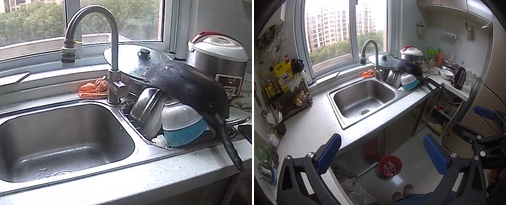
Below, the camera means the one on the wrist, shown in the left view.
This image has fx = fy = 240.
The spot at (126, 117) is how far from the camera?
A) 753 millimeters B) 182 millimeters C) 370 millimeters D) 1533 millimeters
A)
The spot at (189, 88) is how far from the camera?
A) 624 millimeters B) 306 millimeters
A)
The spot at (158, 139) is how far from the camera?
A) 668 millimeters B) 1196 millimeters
A)
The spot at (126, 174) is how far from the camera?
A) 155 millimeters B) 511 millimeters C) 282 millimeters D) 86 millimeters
B)
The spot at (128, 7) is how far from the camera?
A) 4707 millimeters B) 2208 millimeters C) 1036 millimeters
C)
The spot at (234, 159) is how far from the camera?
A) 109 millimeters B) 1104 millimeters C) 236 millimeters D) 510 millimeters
D)
